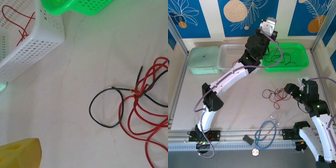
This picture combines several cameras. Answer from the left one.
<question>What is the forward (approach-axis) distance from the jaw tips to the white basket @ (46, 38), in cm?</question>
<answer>31.3 centimeters</answer>
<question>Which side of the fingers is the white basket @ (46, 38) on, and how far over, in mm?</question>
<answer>left: 128 millimeters</answer>
